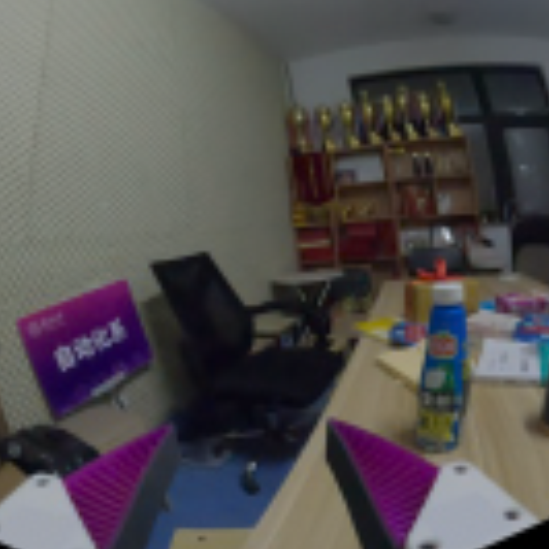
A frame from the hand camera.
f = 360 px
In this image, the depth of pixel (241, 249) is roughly 2.62 m.
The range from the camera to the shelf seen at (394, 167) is 3.35 m.
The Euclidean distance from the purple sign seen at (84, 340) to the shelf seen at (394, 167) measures 3.14 m.
